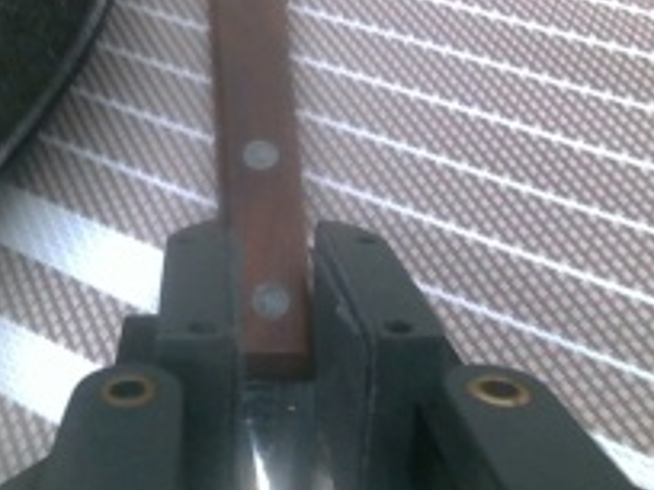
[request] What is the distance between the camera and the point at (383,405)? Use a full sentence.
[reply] The estimated depth of the point at (383,405) from the camera is 74 millimetres.
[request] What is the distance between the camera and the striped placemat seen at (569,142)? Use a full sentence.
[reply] The estimated depth of the striped placemat seen at (569,142) from the camera is 134 millimetres.
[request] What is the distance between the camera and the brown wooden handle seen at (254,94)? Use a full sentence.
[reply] The estimated depth of the brown wooden handle seen at (254,94) from the camera is 117 millimetres.
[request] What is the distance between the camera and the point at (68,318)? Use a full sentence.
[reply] The estimated depth of the point at (68,318) from the camera is 110 millimetres.
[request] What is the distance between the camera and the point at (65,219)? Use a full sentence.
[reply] The estimated depth of the point at (65,219) from the camera is 119 millimetres.
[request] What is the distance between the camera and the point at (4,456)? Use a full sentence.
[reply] The estimated depth of the point at (4,456) from the camera is 99 millimetres.
